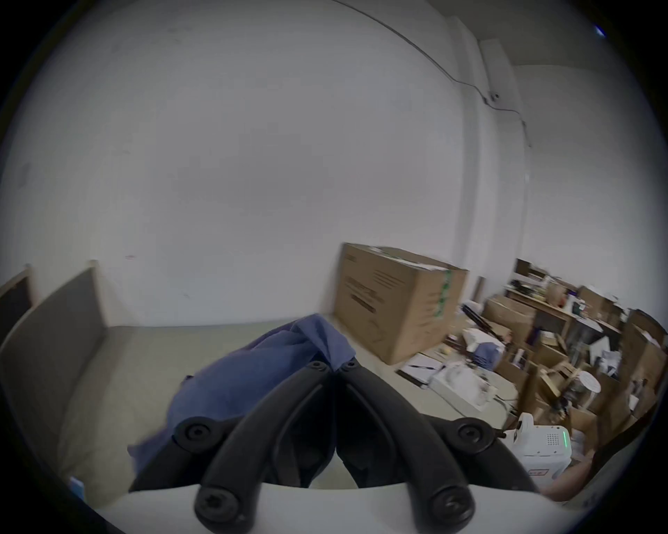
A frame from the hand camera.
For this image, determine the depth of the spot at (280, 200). Estimated at 1.005 m.
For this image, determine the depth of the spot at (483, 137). Estimated at 1.578 m.
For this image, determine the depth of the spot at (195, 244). Estimated at 0.838 m.
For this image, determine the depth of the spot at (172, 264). Estimated at 0.795 m.
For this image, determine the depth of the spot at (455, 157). Estimated at 1.621 m.
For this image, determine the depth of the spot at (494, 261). Estimated at 2.242 m.
